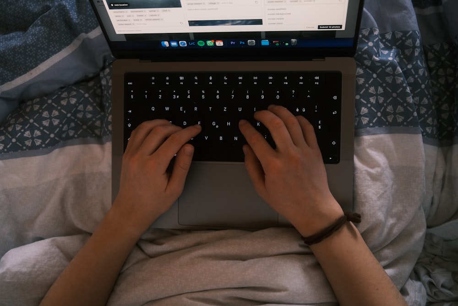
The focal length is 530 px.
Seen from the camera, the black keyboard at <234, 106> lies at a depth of 677 millimeters.
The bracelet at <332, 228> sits 621 millimeters from the camera.
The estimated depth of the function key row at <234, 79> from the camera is 680 millimeters.
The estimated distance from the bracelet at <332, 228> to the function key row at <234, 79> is 224 millimeters.
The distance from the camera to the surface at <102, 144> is 734 millimeters.
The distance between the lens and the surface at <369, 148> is 688 millimeters.
